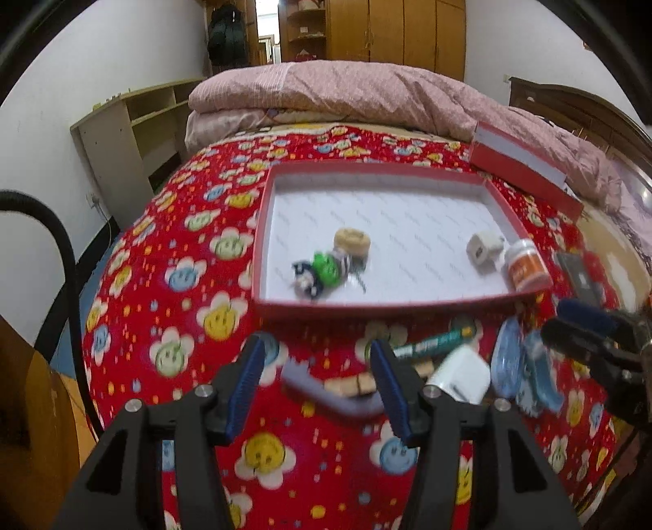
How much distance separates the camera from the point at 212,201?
280 mm

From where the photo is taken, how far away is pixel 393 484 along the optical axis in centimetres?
11.5

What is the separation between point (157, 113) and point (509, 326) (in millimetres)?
1627

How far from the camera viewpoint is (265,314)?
0.571ft

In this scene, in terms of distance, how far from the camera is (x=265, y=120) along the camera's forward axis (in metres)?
0.618

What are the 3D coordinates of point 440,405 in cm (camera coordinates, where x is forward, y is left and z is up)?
(6.7, -4.1, -4.1)

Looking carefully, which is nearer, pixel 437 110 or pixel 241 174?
pixel 241 174

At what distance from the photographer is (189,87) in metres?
1.236

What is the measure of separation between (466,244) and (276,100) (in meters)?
0.648

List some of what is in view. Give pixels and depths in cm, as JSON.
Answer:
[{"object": "green marker", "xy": [436, 343], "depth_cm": 15.1}, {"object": "white plug", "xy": [483, 249], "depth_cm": 19.8}, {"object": "wooden disc", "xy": [351, 241], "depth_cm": 20.0}, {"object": "white charger", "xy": [463, 377], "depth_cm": 13.6}, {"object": "pink quilt", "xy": [346, 94], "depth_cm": 57.5}, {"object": "orange-labelled jar", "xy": [526, 265], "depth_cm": 17.4}]

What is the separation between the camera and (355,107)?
0.585 m

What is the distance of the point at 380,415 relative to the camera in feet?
0.474

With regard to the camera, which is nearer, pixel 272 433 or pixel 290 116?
pixel 272 433

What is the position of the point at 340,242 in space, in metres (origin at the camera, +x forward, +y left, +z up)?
(0.203, -0.020, 0.030)

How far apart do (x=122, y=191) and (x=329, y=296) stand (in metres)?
1.398

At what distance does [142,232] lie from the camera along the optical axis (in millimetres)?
257

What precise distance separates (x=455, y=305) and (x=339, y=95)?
68.5 cm

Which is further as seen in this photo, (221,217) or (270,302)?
(221,217)
